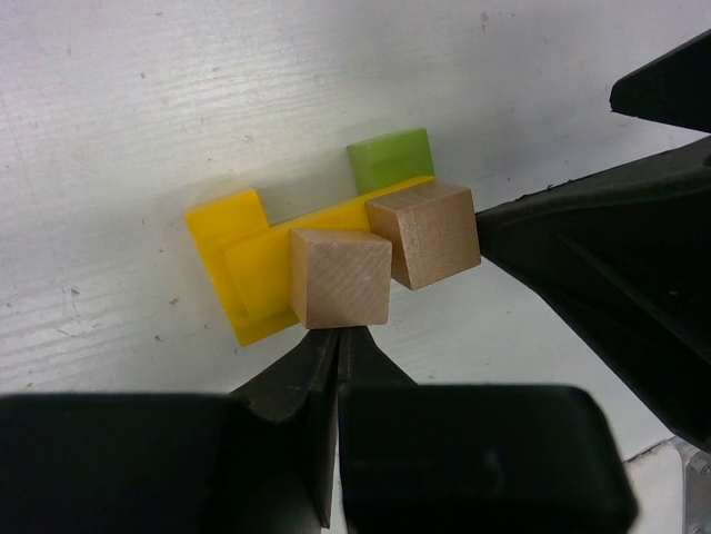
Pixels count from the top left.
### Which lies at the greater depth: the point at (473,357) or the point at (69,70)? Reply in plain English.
Between the point at (69,70) and the point at (473,357), the one that lies farther from the camera is the point at (473,357).

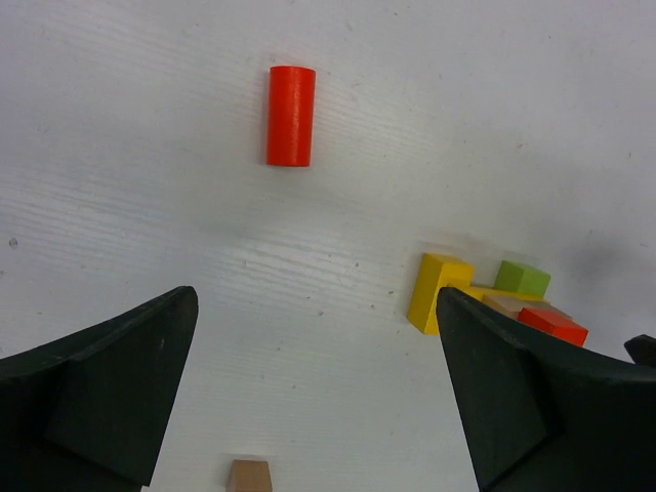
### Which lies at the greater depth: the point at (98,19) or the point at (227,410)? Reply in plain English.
Between the point at (227,410) and the point at (98,19), the one that lies farther from the camera is the point at (227,410).

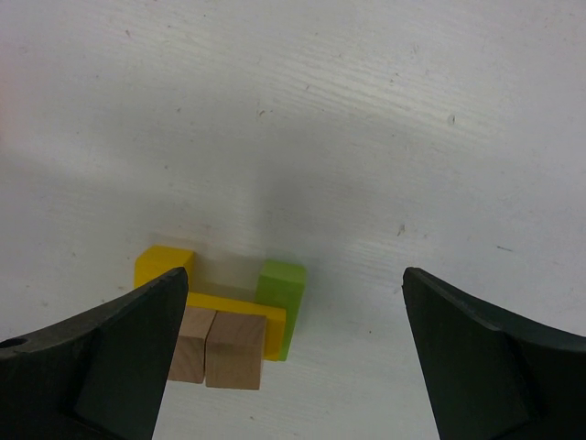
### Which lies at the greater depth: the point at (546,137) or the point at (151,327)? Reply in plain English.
Between the point at (151,327) and the point at (546,137), the one that lies farther from the camera is the point at (546,137).

